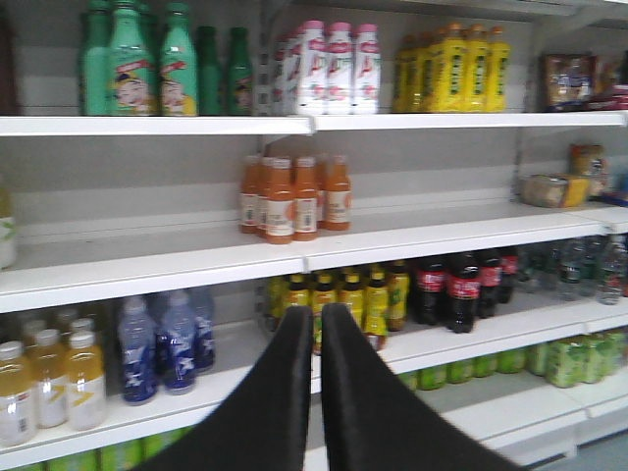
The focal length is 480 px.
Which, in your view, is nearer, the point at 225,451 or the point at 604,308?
the point at 225,451

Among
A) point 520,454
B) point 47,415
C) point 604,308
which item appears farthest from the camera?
point 604,308

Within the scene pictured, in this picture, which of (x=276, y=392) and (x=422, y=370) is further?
(x=422, y=370)

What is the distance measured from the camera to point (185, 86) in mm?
920

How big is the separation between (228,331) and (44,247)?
48.6 centimetres

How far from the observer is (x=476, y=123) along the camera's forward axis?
113.4 centimetres

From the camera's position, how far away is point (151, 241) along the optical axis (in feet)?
3.708

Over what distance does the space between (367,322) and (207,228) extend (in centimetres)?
47.2

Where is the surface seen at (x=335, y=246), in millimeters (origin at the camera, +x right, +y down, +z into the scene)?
(56, 64, 1138)

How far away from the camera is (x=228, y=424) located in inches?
2.71

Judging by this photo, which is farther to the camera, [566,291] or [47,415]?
[566,291]

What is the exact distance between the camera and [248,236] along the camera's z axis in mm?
1182

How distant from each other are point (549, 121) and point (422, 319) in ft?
2.015

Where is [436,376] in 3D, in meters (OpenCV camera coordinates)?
(0.374, 0.469, 1.458)

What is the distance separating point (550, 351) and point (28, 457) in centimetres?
141.4

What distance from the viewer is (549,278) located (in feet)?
5.410

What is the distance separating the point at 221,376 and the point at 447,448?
1128 mm

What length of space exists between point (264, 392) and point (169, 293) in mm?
1040

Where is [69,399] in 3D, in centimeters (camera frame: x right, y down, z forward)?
(-45.5, 34.0, 92.6)

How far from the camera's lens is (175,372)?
1.052 m

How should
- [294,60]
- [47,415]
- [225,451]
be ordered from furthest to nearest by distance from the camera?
[294,60] > [47,415] > [225,451]

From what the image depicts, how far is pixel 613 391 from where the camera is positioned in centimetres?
152.6

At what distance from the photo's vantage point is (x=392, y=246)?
1159 mm
